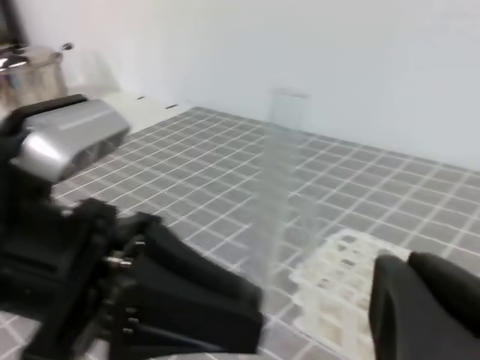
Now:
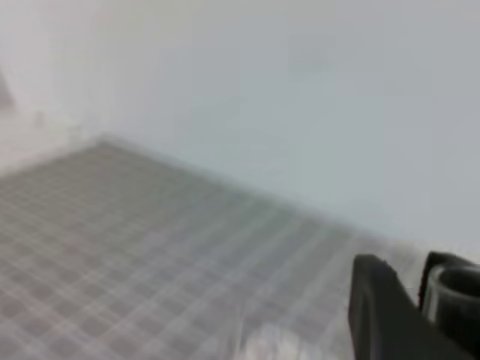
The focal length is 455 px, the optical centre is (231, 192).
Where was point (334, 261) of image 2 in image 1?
[412, 189]
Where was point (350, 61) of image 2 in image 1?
out of view
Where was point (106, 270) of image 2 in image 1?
[209, 206]
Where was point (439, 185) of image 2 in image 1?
out of view
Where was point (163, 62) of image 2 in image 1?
[243, 26]
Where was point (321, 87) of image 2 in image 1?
[391, 27]
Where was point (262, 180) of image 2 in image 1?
[341, 125]
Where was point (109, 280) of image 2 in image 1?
[211, 214]
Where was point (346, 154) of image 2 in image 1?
[421, 90]
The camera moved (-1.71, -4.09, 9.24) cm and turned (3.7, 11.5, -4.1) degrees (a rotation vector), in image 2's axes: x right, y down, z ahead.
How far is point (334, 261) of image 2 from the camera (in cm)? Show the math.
Match in image 1: (412, 189)
Lens distortion: small
Corrected for the turn = (412, 189) rotated by (-3.7, -11.5, 4.1) degrees = (312, 227)
Parallax in y = 227 - 261 = -34 px
Pixels from centre = 227 - 192 = 35 px
Depth = (focal length × move down - pixels from centre × move ahead) / parallax = (455 × (-4.09) - 35 × 9.24) / (-34) = (-1860.95 - 323.4) / (-34) = -2184.35 / (-34) = 64.2 cm
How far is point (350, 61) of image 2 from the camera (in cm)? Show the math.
Match in image 1: out of view, so can't triangulate
Depth by eye ≈ 64.6 cm
